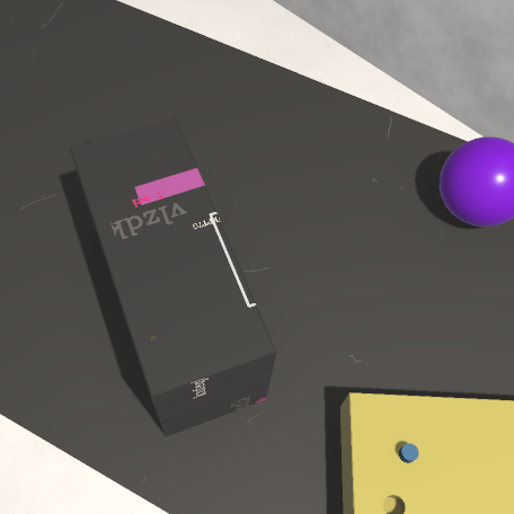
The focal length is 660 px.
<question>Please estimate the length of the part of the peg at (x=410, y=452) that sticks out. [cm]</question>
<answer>0.7</answer>
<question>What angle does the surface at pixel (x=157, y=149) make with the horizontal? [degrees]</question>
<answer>0</answer>
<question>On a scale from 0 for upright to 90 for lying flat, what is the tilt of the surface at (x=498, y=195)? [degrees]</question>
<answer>39</answer>
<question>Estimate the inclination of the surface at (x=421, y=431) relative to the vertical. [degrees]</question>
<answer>90</answer>
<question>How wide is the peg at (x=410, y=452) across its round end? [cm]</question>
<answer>0.9</answer>
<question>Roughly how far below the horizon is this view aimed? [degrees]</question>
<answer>63</answer>
